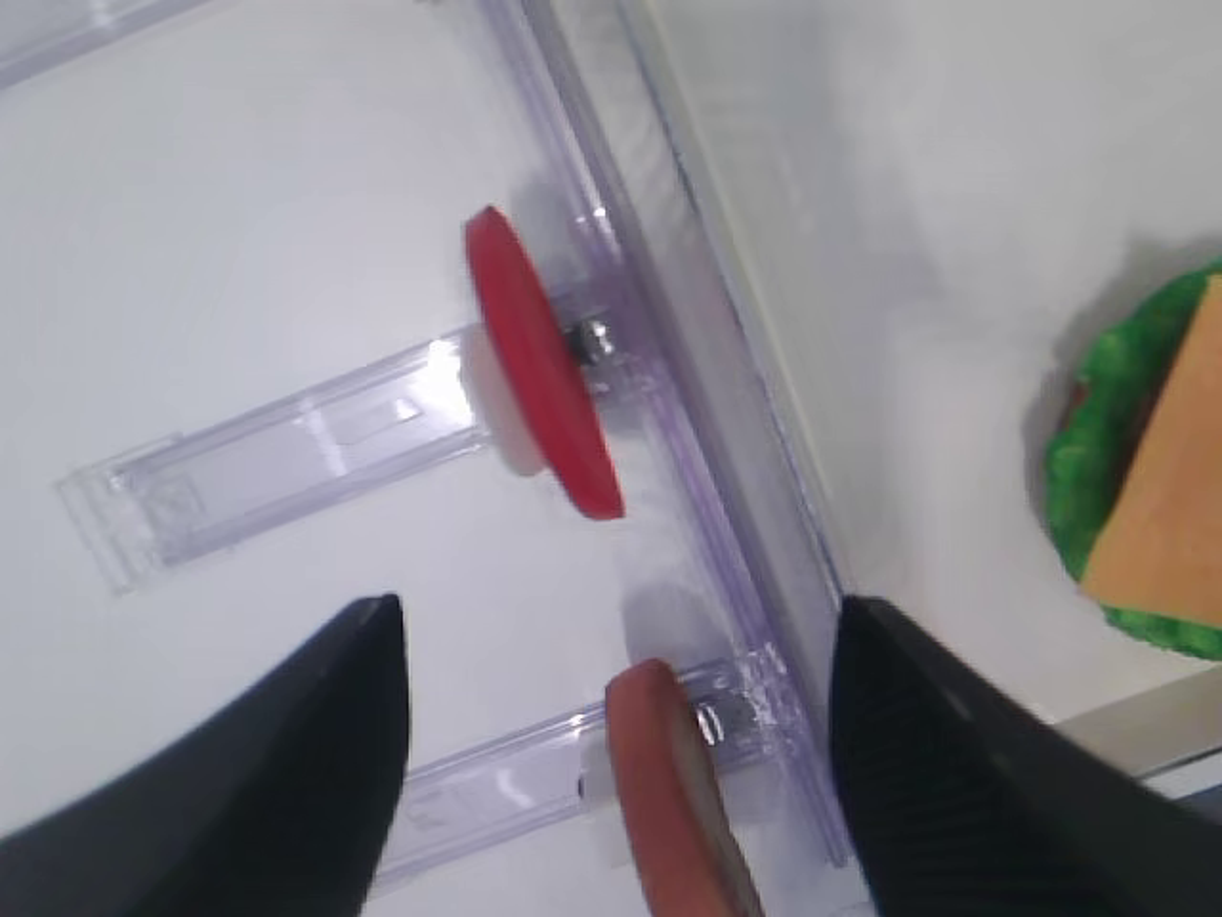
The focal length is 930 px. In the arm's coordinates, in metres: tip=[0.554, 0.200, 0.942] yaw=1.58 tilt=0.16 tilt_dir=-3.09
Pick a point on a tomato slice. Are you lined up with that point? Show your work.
Tomato slice: pixel (545, 383)
Spot straight below the gripper: (616, 452)
Error right in the image ~ -0.015 m
Error up in the image ~ 0.019 m
Image right, in the arm's axes = (cos(yaw), sin(yaw)) = (cos(1.58), sin(1.58)) = (-0.009, 1.000)
Image up, in the arm's axes = (-sin(yaw), cos(yaw)) = (-1.000, -0.009)
Move = error right * image right + error up * image up = -0.015 * (-0.009, 1.000) + 0.019 * (-1.000, -0.009) = (-0.019, -0.015) m
New position = tip + move = (0.554, 0.200) + (-0.019, -0.015) = (0.535, 0.185) m
Length of the move = sqrt((-0.019)**2 + (-0.015)**2) = 0.024 m
Lined up (within 0.02 m)? 0.024 >= 0.02, so no
